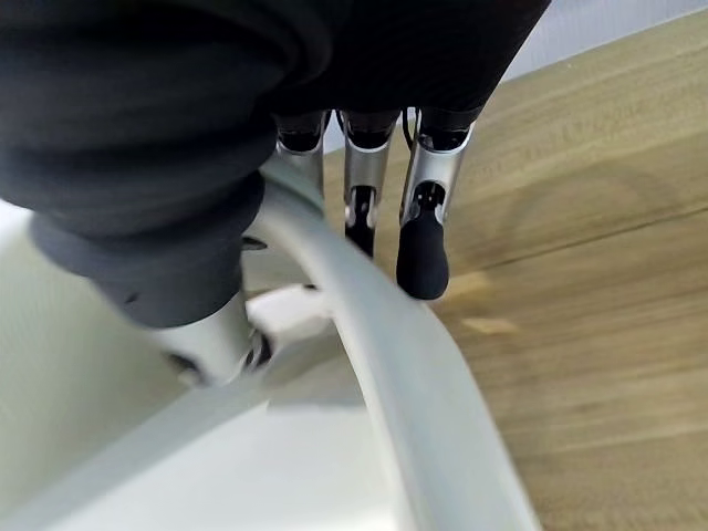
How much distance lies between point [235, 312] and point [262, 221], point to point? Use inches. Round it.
About 1 in

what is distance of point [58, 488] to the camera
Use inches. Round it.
About 6 in

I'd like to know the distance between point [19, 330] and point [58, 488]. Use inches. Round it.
About 3 in

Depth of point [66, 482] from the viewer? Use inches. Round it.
About 6 in

